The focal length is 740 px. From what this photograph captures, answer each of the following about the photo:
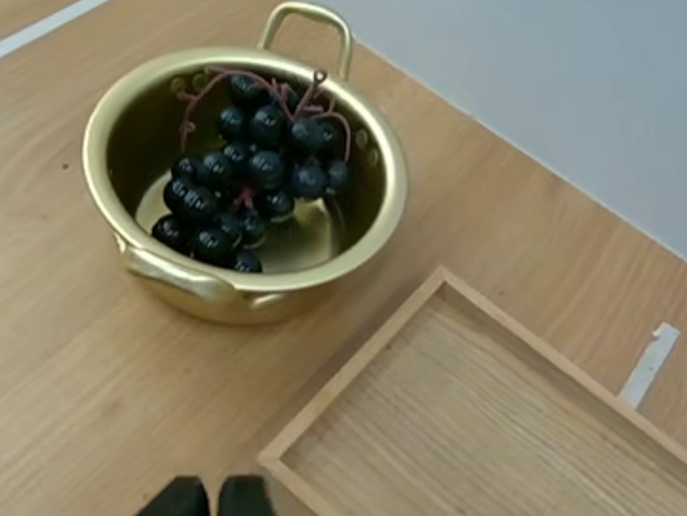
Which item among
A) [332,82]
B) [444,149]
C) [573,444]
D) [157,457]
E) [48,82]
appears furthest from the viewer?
[444,149]

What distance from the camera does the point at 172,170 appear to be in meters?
0.404

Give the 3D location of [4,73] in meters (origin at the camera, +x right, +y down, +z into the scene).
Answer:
(-0.220, -0.120, 0.473)

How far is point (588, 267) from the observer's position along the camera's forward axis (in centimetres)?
48.3

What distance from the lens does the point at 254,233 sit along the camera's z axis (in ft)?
1.340

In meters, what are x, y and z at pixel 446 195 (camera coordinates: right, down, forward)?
(0.067, -0.041, 0.494)

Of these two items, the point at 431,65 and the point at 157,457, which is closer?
the point at 157,457

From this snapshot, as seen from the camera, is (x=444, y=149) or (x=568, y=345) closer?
(x=568, y=345)

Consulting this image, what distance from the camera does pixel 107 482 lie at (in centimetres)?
33.5

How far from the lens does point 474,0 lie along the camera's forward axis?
48.9 centimetres

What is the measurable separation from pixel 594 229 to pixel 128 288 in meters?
0.305

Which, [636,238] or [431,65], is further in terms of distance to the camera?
[431,65]

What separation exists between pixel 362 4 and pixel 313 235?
20.4 cm

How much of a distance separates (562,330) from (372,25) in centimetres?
26.1

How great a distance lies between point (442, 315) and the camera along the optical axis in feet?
1.388

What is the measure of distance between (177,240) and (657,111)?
0.295m

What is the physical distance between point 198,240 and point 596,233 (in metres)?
0.275

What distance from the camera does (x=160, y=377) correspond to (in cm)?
37.3

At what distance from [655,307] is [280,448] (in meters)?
0.270

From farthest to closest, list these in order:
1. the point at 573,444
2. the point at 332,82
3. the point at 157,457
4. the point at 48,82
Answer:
the point at 48,82, the point at 332,82, the point at 573,444, the point at 157,457

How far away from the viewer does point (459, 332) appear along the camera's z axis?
42.0 cm

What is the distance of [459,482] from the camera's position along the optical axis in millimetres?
366

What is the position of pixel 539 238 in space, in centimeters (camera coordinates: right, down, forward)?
(12.6, -1.2, 48.8)
